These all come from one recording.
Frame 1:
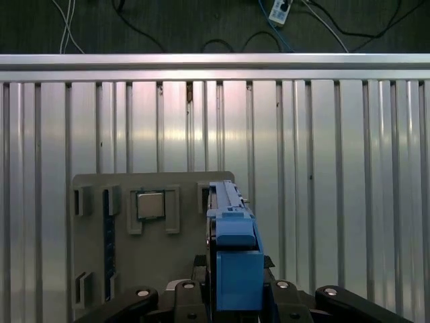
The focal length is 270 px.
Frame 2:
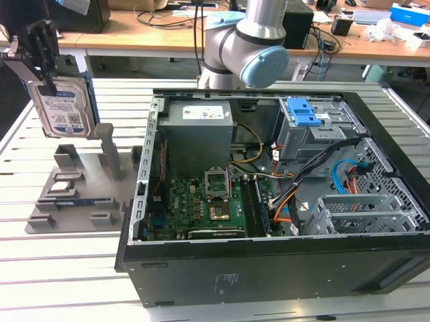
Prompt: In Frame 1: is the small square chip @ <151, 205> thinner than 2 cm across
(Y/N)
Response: N.

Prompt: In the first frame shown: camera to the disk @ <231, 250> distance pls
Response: About 11.7 cm.

